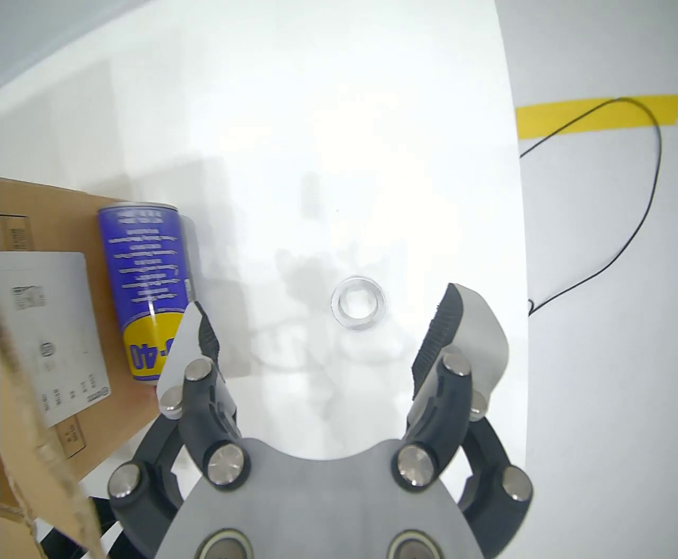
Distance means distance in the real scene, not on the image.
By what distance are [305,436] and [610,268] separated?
1.042 meters

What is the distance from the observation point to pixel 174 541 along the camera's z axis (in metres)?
0.053

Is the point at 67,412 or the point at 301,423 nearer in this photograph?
the point at 67,412

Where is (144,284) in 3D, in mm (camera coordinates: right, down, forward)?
(-165, -2, 217)

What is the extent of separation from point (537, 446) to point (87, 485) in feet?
4.007

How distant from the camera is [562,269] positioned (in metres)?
0.775

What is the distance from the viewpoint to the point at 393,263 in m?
0.249

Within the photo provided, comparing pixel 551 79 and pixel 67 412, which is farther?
pixel 551 79

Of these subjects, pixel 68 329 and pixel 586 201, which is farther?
pixel 586 201

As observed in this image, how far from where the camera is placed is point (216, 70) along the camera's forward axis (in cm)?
23.6

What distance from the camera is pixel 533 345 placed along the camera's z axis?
0.816 metres

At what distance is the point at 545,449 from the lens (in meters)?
0.866

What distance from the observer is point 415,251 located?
24.5cm

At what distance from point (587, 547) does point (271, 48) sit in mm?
1792

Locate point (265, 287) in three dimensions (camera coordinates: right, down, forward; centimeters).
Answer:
(-7.4, 0.3, 26.8)

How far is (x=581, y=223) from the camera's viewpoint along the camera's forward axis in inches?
29.63

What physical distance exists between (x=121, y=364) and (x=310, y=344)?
176mm

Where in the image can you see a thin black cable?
(645,214)
